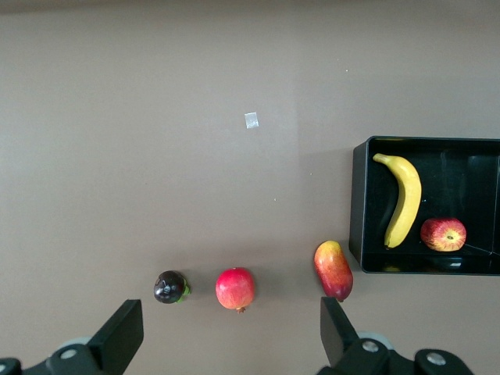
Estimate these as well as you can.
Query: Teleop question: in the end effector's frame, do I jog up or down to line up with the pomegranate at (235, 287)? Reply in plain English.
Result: In the gripper frame, the vertical direction toward the pomegranate at (235, 287) is down.
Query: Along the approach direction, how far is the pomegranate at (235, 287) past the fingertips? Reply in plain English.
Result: Ignoring sideways offset, the pomegranate at (235, 287) is ahead of the fingertips along the tool axis by 15.5 inches.
